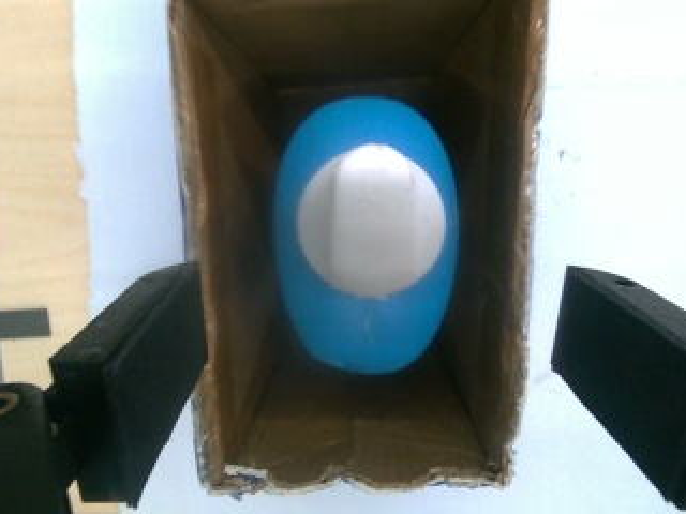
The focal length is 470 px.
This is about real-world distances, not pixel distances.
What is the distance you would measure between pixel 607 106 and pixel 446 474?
10.19 inches

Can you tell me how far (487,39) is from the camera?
15.6 centimetres

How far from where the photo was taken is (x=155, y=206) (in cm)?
30.5

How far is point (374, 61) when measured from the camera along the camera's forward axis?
9.12 inches

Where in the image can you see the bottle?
(365, 326)

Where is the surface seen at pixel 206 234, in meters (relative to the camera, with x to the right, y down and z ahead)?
(-0.041, -0.007, 0.138)

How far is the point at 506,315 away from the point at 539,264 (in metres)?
0.193

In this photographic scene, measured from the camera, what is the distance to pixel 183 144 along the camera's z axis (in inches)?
5.21

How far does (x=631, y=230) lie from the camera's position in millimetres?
298

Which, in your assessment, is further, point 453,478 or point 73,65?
point 73,65

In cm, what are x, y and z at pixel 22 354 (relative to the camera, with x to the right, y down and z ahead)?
(-23.5, 7.2, 33.4)

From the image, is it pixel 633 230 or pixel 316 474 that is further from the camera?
pixel 633 230

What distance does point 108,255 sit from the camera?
1.015 feet

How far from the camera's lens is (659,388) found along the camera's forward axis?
71mm

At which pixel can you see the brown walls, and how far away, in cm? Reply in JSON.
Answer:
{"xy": [228, 266], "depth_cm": 15.9}

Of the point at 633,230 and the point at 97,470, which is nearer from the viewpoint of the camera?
the point at 97,470

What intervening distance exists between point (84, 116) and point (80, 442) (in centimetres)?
29.6

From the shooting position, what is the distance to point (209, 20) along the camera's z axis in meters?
0.151

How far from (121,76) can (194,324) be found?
0.887 ft
